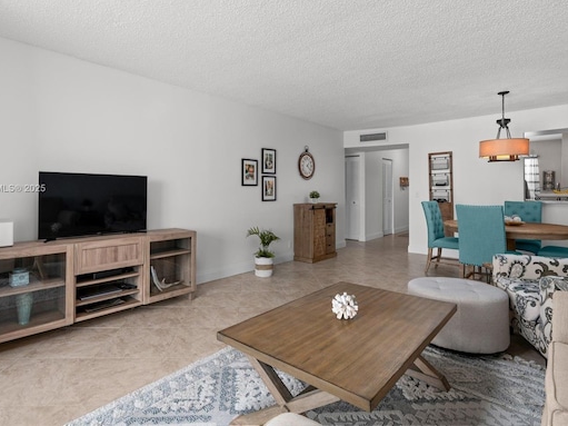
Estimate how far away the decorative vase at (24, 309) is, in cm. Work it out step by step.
Endpoints: (24, 293), (24, 325)
True span ≈ 25.1 cm
Span in the image = 325 - 293 = 32 px
Focal length ≈ 330 px
Depth = focal length · true span / span in the image = 330 · 25.1 / 32 = 258.8 cm
